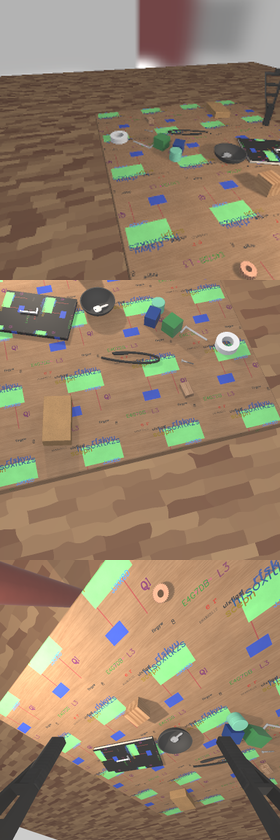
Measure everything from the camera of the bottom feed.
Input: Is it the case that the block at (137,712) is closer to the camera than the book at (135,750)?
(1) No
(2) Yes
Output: 2
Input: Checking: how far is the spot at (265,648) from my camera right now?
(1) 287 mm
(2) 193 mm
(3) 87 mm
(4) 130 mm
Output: 1
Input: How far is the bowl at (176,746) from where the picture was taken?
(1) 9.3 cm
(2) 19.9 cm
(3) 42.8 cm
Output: 3
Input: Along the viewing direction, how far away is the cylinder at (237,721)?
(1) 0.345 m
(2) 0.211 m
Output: 1
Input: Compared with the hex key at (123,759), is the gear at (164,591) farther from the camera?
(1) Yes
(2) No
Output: 2
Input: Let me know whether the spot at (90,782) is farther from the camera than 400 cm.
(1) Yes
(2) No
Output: 2
